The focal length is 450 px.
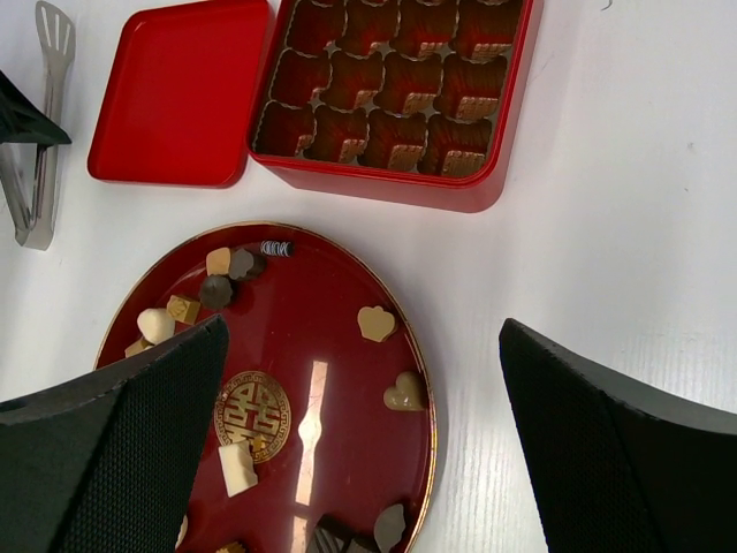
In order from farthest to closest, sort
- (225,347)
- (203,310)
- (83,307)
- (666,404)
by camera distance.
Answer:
(83,307) > (203,310) > (225,347) > (666,404)

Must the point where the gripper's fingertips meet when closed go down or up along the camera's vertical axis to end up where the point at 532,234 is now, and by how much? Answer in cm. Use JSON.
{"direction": "up", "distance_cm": 4.6}

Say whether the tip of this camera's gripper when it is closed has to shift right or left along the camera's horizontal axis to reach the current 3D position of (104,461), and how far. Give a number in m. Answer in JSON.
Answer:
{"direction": "left", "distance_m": 0.046}

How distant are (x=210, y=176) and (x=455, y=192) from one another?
9.41 inches

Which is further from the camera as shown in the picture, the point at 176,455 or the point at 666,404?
the point at 176,455

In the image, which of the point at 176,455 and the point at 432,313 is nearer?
the point at 176,455

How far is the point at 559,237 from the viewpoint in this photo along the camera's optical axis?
0.982ft

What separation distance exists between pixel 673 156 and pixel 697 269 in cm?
7.4

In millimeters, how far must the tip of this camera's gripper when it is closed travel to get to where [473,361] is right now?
177

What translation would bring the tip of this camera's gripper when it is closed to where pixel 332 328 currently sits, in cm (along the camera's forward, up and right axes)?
(19.1, -2.2, -2.6)

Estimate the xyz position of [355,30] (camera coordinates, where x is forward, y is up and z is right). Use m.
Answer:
(0.338, 0.185, -0.011)

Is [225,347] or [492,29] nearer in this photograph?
[225,347]

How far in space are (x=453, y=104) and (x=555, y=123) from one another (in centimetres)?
7.3

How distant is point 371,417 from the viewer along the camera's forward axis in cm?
31.9

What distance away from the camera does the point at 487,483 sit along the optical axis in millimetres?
290

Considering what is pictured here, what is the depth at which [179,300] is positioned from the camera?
377 millimetres

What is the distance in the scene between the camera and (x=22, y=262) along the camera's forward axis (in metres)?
0.481

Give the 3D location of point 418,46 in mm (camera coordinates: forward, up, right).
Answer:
(338, 173, 36)

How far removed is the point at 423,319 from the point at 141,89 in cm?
38.0

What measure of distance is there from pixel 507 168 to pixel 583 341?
125 mm

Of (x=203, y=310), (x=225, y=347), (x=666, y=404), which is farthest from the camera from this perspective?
(x=203, y=310)

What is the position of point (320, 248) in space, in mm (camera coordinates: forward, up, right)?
(347, 21, -38)

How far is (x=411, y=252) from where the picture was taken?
1.092ft

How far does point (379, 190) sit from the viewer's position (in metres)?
0.322

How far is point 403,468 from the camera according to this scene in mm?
304

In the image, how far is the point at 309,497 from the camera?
0.325 meters

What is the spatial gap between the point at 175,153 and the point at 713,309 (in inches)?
17.48
